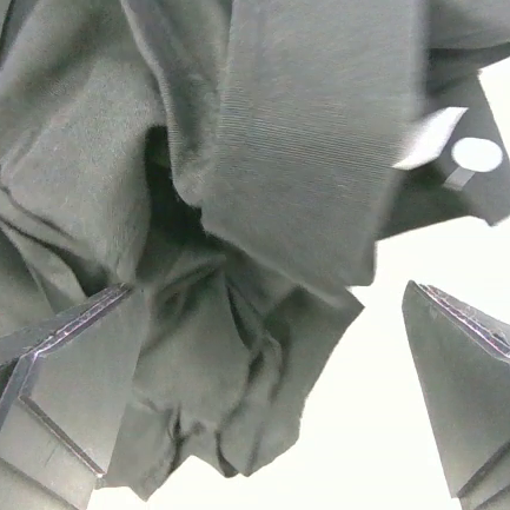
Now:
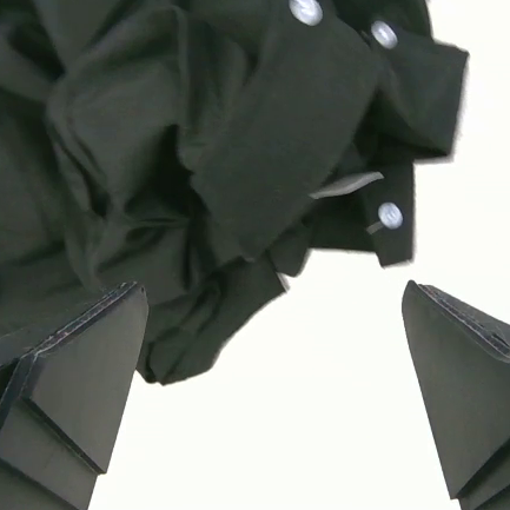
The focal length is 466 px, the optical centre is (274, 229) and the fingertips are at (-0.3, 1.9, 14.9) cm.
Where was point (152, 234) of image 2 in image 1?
[183, 301]
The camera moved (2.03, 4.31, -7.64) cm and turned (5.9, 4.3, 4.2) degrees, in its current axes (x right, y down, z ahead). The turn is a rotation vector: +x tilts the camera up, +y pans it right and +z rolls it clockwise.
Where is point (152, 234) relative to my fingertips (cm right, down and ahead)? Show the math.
Match in image 1: (183, 301)
Lens distortion: small
With the camera's turn undone = (183, 301) rotated by (-5.9, -4.3, -4.2) degrees = (151, 361)
Shift in y = 361 − 234 = 127 px
Pixels from centre = 361 − 229 = 132 px
Depth = (focal length × move down − pixels from centre × move ahead) / shift = (466 × 4.31 − 132 × (-7.64)) / 127 = (2008.46 − (-1008.48)) / 127 = 3016.94 / 127 = 23.8 cm
Right of the camera = (x − centre x) × depth / focal length = (152 − 274) × 23.8 / 466 = -6.2 cm
Down from the camera = (y − centre y) × depth / focal length = (234 − 229) × 23.8 / 466 = 0.3 cm
Offset = (right, down, depth) − fingertips = (-6.2, 0.3, 23.8) − (-0.3, 1.9, 14.9) = (-5.9, -1.6, 8.9) cm
Between the fingers? no
